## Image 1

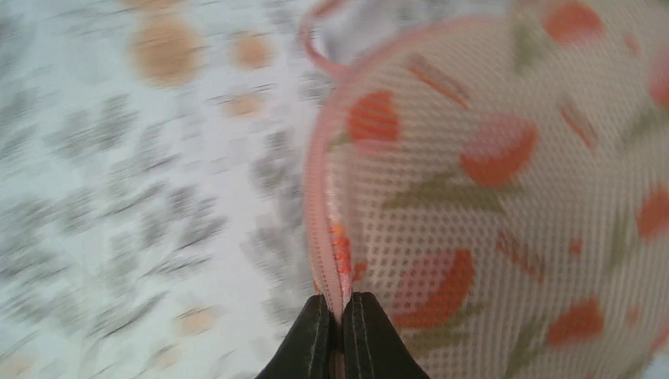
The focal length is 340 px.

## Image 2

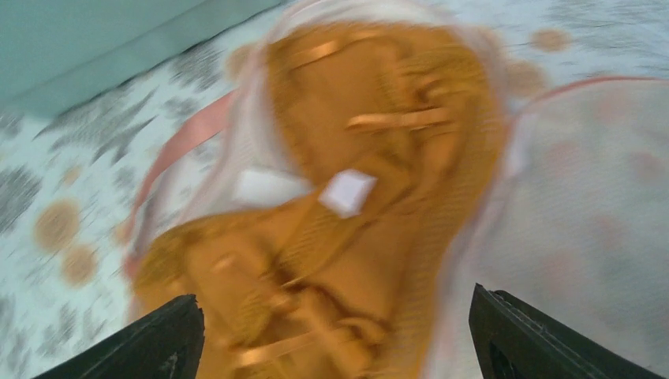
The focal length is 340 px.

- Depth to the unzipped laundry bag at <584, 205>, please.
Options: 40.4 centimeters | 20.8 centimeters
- 20.8 centimeters
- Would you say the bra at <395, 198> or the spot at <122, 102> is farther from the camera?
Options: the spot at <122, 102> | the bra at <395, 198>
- the spot at <122, 102>
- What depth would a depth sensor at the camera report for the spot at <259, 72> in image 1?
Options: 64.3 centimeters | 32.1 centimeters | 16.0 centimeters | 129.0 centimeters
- 16.0 centimeters
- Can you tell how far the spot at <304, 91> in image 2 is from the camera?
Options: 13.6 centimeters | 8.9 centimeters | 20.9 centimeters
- 20.9 centimeters
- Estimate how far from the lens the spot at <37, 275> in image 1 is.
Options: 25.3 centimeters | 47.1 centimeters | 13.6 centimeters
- 13.6 centimeters
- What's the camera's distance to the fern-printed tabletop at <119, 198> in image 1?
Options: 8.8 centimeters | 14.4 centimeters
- 14.4 centimeters
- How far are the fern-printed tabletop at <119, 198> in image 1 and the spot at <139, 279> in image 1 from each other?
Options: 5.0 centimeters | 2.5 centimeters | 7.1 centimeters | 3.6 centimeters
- 3.6 centimeters
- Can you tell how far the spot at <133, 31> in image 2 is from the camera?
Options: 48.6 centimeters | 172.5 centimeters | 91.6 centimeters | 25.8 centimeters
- 25.8 centimeters
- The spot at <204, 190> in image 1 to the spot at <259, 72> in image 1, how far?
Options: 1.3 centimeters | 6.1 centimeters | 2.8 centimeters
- 6.1 centimeters
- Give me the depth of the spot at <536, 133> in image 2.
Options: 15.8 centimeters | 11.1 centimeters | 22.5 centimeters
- 22.5 centimeters
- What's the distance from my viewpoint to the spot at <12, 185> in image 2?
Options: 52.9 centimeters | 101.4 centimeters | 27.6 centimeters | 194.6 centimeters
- 27.6 centimeters
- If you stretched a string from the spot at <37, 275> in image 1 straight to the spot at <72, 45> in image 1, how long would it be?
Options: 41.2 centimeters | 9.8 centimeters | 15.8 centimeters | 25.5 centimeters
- 9.8 centimeters
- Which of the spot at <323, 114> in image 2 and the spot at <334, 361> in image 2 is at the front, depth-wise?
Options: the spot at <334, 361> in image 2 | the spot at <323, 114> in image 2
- the spot at <334, 361> in image 2
